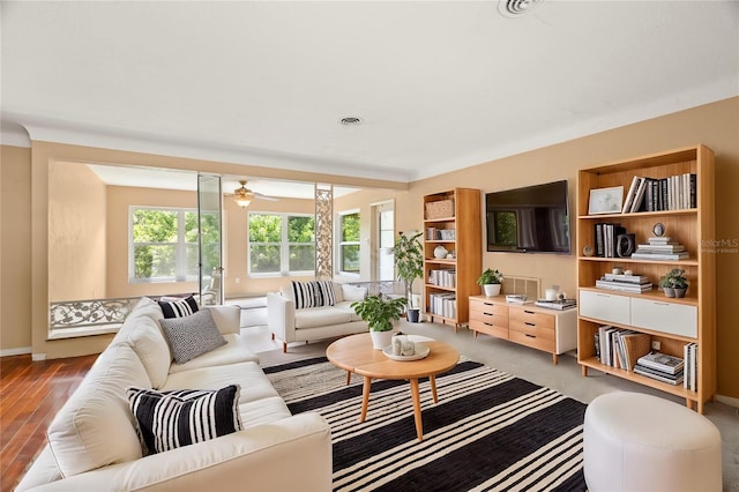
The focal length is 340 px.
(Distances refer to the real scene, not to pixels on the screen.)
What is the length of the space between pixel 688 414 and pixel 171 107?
416 cm

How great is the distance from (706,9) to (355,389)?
128 inches

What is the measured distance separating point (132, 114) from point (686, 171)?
487 centimetres

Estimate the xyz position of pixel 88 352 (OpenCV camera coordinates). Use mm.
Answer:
(-3189, 1212, 3848)

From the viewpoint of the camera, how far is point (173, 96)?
9.20ft

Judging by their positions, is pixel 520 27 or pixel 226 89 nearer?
pixel 520 27

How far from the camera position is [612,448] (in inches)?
60.1

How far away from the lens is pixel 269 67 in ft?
7.73

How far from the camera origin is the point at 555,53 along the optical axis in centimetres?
219

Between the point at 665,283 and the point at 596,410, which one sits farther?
the point at 665,283

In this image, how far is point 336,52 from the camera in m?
2.16

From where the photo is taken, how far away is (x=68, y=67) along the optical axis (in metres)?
2.34

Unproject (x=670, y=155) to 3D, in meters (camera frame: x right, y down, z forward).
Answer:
(2.32, -0.70, 2.62)

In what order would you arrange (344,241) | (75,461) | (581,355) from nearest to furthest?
(75,461)
(581,355)
(344,241)

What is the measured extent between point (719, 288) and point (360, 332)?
333 cm

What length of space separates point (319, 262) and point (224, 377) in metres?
3.19

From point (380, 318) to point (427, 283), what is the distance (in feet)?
9.32

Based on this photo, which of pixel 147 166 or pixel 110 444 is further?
pixel 147 166

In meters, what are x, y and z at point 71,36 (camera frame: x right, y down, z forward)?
(-1.75, -1.23, 1.99)

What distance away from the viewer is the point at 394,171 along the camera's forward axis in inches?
228

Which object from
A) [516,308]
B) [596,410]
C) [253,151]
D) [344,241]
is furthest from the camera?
[344,241]

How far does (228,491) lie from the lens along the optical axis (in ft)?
3.51

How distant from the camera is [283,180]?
4.91 meters
